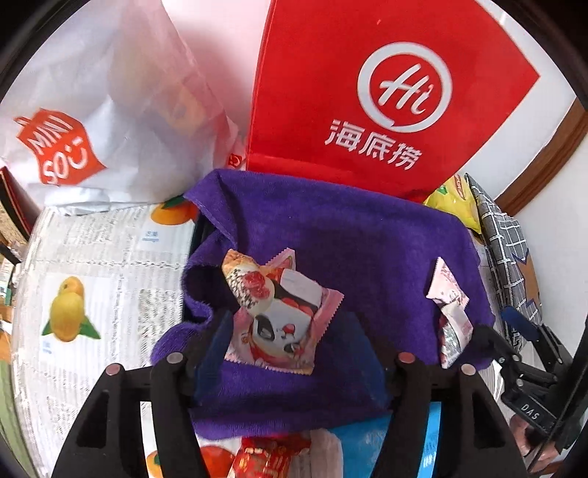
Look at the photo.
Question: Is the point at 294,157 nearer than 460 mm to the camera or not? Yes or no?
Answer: Yes

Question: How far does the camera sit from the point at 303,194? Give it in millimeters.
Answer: Maybe 216 mm.

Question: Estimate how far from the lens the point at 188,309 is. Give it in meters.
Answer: 0.133 m from the camera.

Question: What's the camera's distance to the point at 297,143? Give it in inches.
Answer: Approximately 7.2 in.

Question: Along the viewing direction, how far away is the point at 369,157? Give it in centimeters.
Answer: Roughly 19.1 cm.

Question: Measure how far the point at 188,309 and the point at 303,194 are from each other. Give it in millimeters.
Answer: Close to 148 mm.

